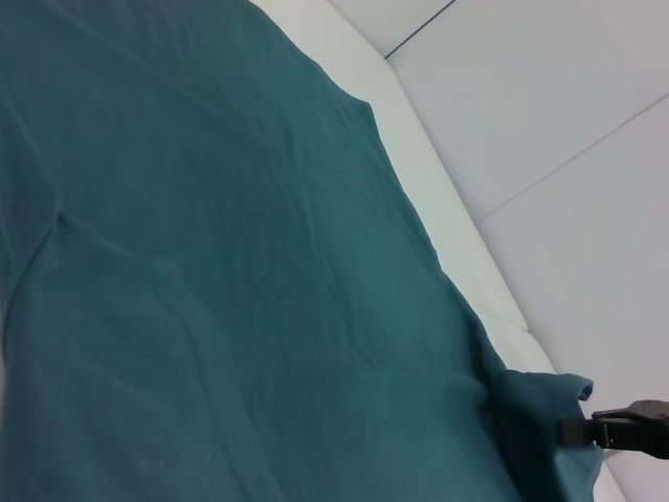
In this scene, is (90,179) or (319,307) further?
(319,307)

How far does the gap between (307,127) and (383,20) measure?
58.3cm

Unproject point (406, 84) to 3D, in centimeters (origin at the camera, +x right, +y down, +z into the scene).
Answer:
(13.8, -30.2, 112.6)

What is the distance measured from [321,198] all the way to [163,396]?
0.29m

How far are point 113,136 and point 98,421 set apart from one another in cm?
16.8

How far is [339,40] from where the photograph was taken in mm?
921

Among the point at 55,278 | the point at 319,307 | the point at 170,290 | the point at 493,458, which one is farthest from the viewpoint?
the point at 493,458

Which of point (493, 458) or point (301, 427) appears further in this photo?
point (493, 458)

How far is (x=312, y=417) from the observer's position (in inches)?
12.93

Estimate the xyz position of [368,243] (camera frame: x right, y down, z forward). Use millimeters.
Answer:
(35, -10, 544)

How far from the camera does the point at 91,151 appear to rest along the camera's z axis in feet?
1.01

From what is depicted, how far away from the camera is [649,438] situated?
1.553 feet

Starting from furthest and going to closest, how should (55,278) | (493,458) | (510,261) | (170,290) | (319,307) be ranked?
(510,261) > (493,458) > (319,307) > (170,290) > (55,278)

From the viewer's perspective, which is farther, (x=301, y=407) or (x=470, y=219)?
(x=470, y=219)

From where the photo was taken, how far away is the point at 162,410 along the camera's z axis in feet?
0.81

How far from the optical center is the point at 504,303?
84.7cm

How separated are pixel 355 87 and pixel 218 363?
630 millimetres

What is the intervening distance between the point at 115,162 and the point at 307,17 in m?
0.59

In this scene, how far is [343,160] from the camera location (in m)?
0.61

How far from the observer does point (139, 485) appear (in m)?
0.22

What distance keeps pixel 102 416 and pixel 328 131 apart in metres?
0.45

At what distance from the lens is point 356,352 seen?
0.41 meters

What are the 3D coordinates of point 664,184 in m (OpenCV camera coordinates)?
(0.432, -0.091, 0.826)
